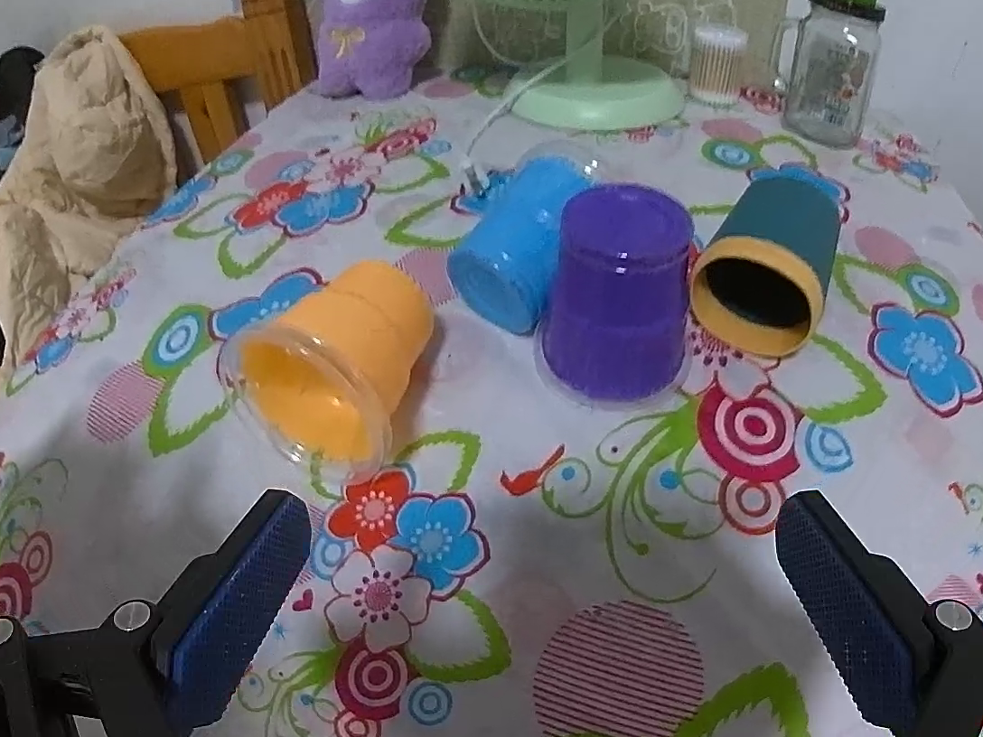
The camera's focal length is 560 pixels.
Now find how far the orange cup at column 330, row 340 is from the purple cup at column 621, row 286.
About 0.108 m

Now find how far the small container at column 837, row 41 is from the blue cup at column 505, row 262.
About 0.370 m

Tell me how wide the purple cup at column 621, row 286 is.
About 0.055 m

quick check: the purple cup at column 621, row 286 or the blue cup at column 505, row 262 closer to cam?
The purple cup

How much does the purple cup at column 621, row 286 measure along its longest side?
About 0.092 m

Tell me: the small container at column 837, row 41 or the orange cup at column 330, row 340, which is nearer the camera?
The orange cup

